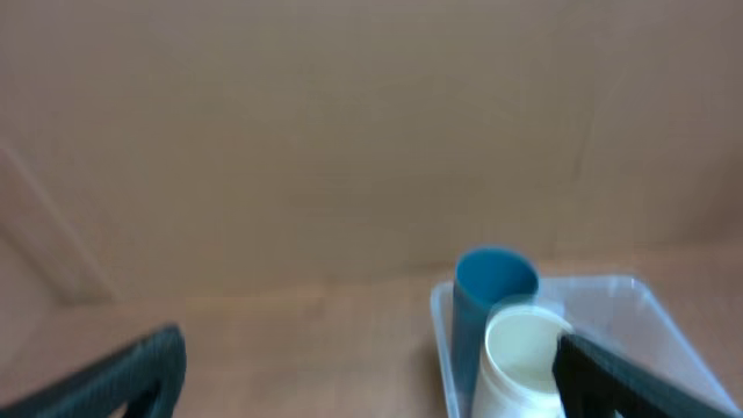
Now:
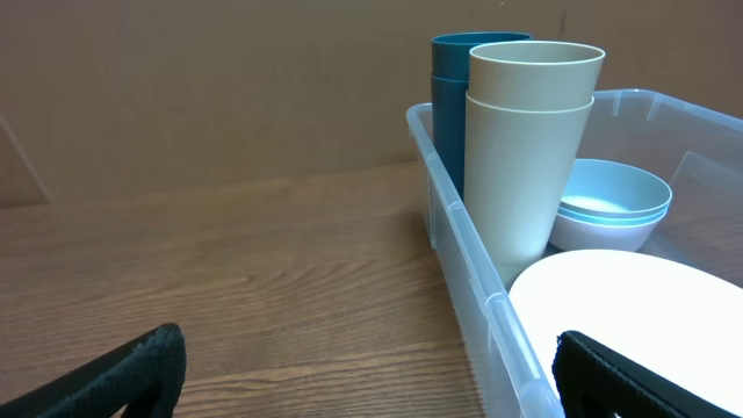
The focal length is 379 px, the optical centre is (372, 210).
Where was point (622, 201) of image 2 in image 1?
hidden
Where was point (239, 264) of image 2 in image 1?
[291, 403]
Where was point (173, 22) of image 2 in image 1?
[227, 175]
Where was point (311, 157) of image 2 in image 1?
[343, 266]
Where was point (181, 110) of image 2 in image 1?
[232, 235]
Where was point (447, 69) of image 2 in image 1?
[468, 307]
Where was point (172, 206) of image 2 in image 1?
[225, 314]
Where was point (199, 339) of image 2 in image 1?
out of view
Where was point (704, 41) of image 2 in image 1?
[710, 179]
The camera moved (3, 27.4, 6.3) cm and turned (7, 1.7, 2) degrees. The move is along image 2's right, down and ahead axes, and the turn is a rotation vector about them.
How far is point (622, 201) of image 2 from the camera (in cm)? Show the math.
Match in image 1: hidden, so can't triangulate
Estimated depth: about 40.3 cm
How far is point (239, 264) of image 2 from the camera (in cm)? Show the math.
Match in image 1: (291, 403)
Lens distortion: small
With the camera's turn undone = (291, 403) rotated by (-7, -1.7, -2) degrees = (281, 470)
Parallax in y = 470 - 264 = 206 px
Pixels from centre = 470 - 210 = 260 px
Depth = (focal length * move down - pixels from centre * move ahead) / parallax = (379 * 27.4 - 260 * 6.3) / 206 = (10384.6 - 1638) / 206 = 8746.6 / 206 = 42.5 cm
